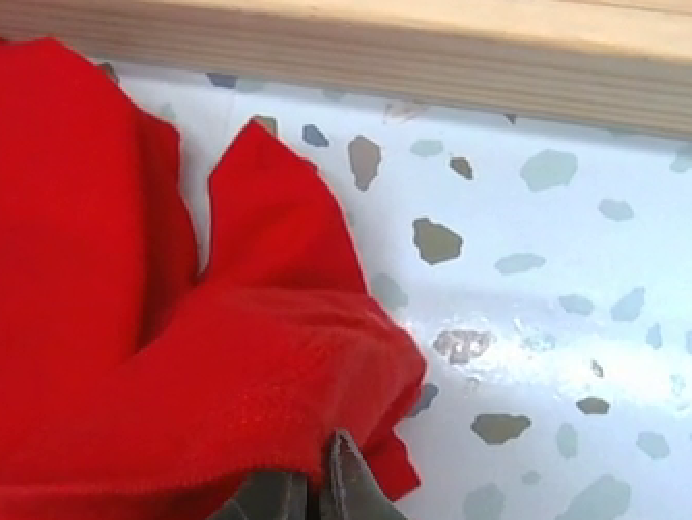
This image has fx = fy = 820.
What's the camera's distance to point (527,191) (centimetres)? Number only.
29
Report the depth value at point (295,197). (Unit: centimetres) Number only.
27
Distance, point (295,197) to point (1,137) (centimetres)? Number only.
11
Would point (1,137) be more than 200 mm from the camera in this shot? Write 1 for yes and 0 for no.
1
